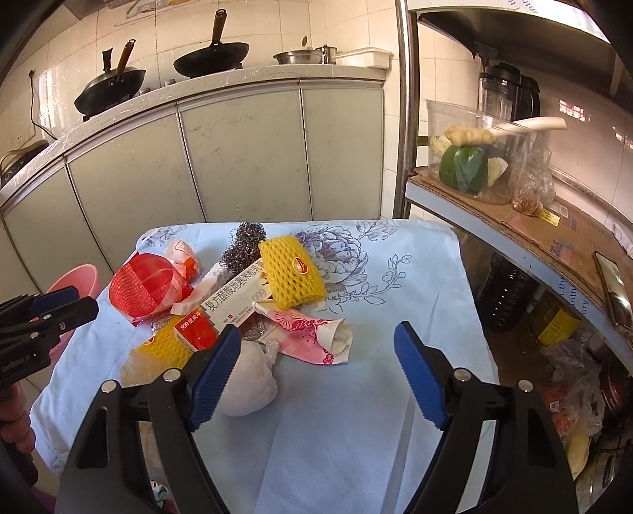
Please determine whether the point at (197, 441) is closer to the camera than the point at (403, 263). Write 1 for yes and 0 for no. 1
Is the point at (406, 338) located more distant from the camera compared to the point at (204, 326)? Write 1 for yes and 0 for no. 0
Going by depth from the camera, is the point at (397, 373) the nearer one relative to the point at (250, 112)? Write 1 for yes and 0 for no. 1
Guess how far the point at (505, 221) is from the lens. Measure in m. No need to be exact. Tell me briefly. 0.29 m or so.
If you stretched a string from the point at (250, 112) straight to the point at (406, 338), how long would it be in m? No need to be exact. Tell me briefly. About 0.76 m.
